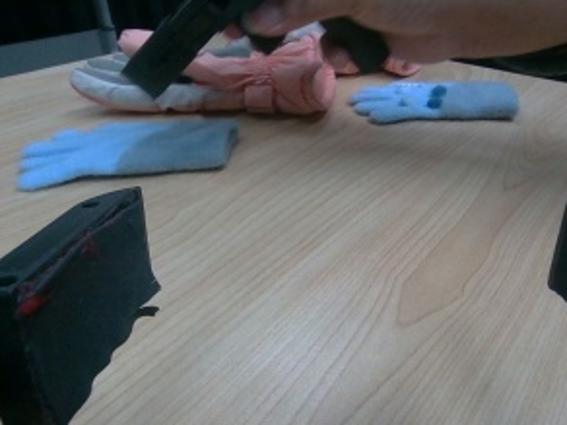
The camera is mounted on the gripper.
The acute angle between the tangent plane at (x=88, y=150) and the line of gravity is 88°.
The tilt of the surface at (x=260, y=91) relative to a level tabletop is 64°.
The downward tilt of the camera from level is 35°.
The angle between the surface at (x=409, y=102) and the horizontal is 7°.
